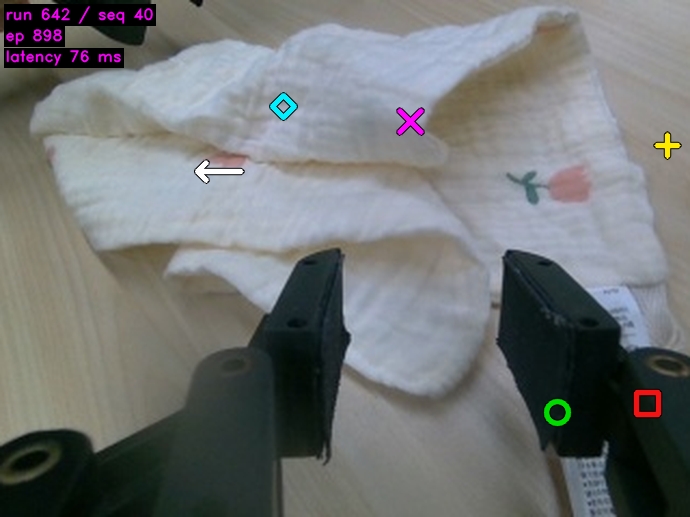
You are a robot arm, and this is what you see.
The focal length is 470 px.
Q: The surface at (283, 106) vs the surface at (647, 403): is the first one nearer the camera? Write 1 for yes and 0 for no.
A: 0
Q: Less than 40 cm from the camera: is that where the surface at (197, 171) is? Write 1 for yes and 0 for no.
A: 1
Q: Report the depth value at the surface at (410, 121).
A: about 16.4 cm
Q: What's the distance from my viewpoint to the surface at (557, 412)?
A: about 7.3 cm
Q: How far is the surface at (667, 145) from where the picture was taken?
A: about 16.1 cm
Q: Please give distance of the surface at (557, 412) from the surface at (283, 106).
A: about 15.6 cm
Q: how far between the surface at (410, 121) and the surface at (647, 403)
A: about 12.6 cm
